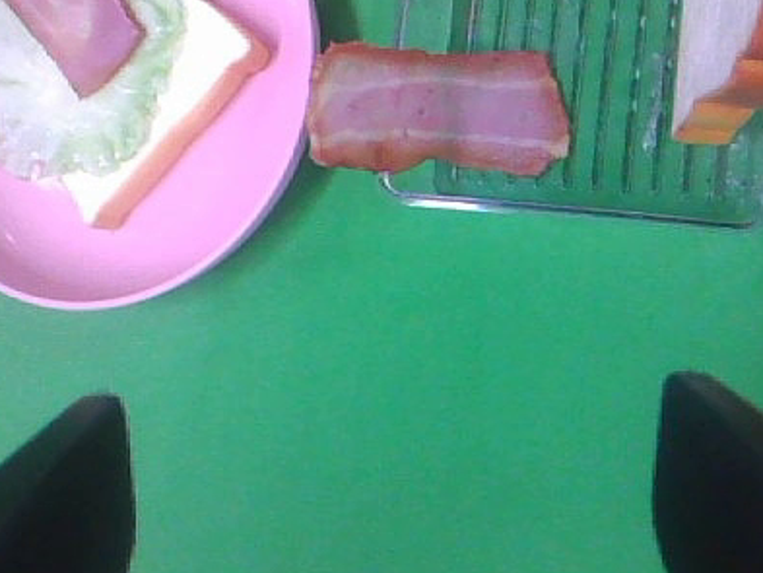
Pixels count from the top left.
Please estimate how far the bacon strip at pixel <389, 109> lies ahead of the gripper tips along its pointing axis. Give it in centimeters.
23.1 cm.
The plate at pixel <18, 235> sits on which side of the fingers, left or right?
Left.
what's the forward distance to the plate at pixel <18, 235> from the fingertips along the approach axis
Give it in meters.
0.308 m.
